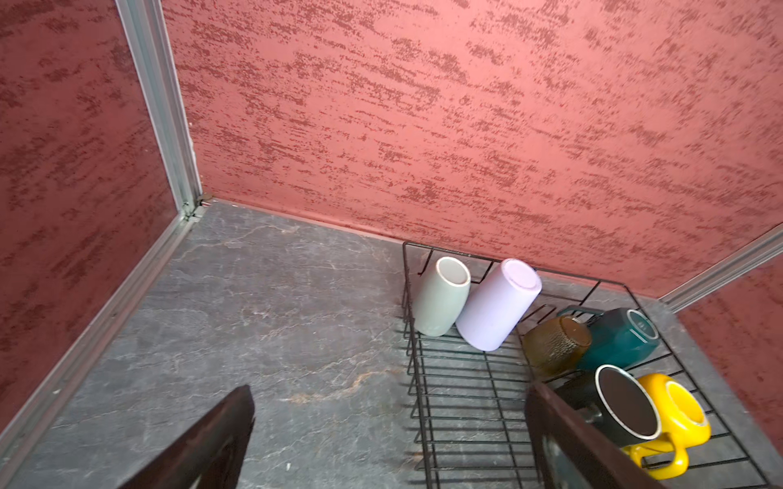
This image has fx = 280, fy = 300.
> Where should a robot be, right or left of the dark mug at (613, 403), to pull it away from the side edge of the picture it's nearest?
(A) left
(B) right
A
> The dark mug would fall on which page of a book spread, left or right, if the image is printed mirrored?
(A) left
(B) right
A
